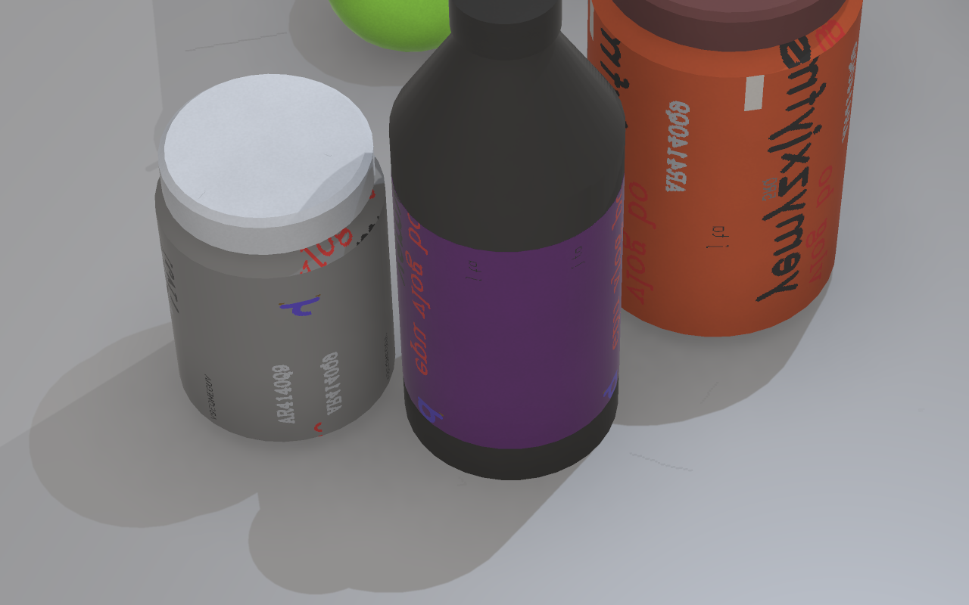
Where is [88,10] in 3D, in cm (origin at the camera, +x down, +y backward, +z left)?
(-10.1, -102.0, 13.7)

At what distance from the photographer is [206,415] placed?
89.0 cm

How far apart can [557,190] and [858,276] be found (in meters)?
0.17

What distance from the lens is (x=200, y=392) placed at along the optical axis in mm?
884

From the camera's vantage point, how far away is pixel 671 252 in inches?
34.81

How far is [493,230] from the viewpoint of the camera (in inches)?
31.46

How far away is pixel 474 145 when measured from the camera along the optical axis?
78.9 centimetres

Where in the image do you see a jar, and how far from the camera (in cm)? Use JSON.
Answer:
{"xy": [276, 257], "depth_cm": 82.9}

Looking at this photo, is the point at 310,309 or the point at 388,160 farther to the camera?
the point at 388,160

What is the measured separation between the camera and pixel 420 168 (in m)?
0.80

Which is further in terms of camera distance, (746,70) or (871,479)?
(871,479)

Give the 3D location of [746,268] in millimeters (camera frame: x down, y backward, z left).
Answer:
(-10, -886, -79)

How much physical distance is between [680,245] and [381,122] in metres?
0.14

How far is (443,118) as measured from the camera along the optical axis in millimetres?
792

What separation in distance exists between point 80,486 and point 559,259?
17.1 centimetres

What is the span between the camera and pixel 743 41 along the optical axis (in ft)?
2.69

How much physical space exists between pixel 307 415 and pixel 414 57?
17.3cm
